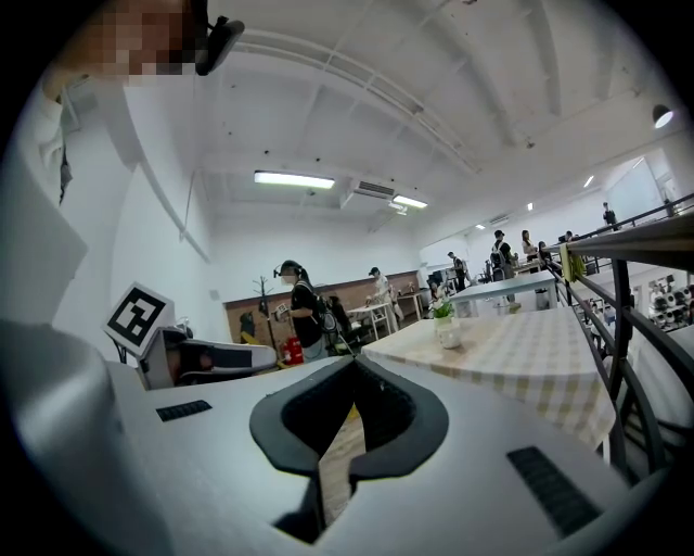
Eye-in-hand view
What's the camera's distance to pixel (405, 133)? (in metres) -> ~1.98 metres
does pixel (320, 156) sit further than 3.7 metres away from the lens
Write 1 for yes and 0 for no. -> 0
Is pixel (457, 339) nearer to the point the photo was taken from than pixel (249, 210)? Write 1 for yes and 0 for no. -> 1
whats closer to the camera pixel (383, 169) or pixel (307, 178) -> pixel (307, 178)
Estimate how far from the lens pixel (254, 307) is. (in metres) -> ~2.59 metres
